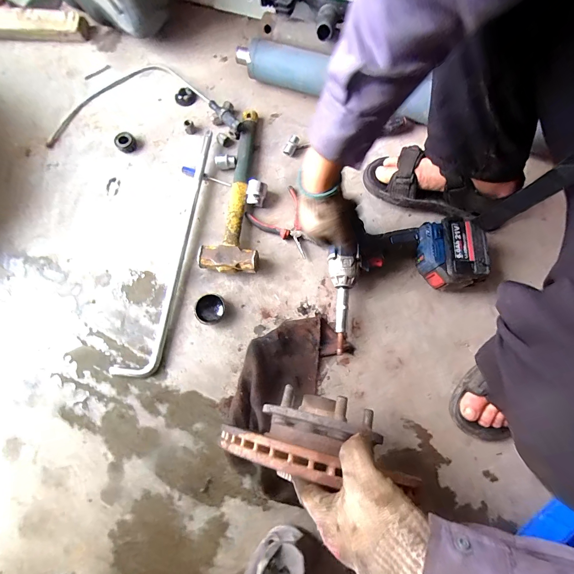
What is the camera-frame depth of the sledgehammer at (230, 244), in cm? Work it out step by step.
Edges: (244, 112), (243, 272)
Actual size parallel to the image plane ≈ 32.3 cm
Apparent size = sqrt((244 - 243)^2 + (272 - 112)^2) = 160 px
Focal length ≈ 300 px
Depth = focal length * actual size / apparent size = 300 * 32.3 / 160 = 60.6 cm
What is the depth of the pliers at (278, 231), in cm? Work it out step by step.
Edges: (245, 211), (308, 259)
Actual size parallel to the image plane ≈ 15.4 cm
Apparent size = sqrt((308 - 245)^2 + (259 - 211)^2) = 79 px
Depth = focal length * actual size / apparent size = 300 * 15.4 / 79 = 58.5 cm
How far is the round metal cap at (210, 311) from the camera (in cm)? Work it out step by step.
Edges: (194, 309), (226, 309)
Actual size parallel to the image plane ≈ 5.9 cm
Apparent size = 226 - 194 = 32 px
Depth = focal length * actual size / apparent size = 300 * 5.9 / 32 = 55.3 cm
